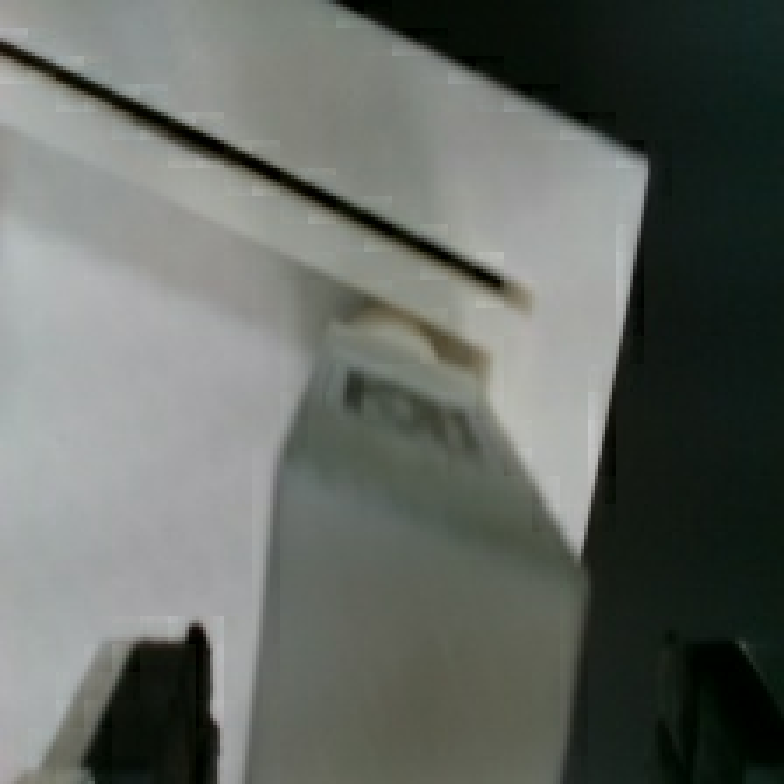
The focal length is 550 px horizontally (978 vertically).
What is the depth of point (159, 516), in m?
0.146
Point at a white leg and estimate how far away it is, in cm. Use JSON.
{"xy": [421, 526], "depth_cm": 6.0}
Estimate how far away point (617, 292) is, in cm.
12.1
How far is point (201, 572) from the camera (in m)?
0.148
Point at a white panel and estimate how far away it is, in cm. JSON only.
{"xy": [211, 386], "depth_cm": 14.3}
